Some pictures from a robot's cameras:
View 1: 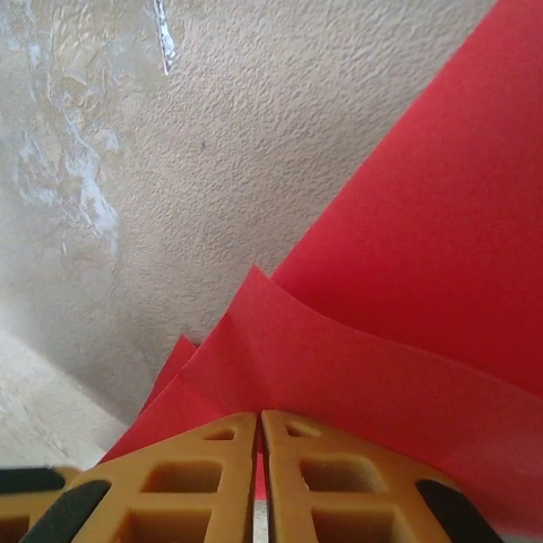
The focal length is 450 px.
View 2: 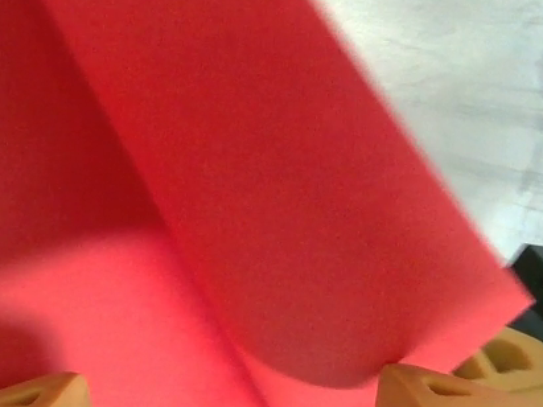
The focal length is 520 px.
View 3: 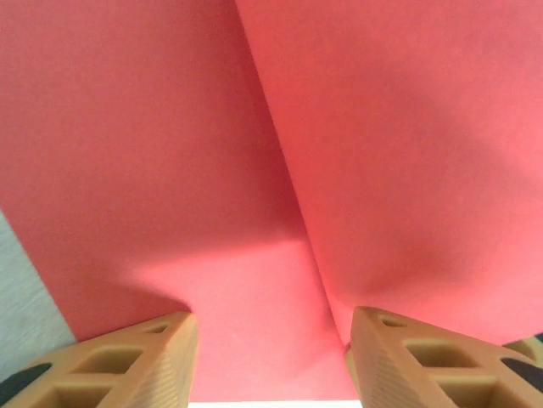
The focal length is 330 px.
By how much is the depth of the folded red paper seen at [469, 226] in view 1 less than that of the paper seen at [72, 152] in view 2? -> 3.4cm
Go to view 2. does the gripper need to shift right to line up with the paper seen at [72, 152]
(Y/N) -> N
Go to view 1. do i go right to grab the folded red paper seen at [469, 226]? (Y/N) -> Y
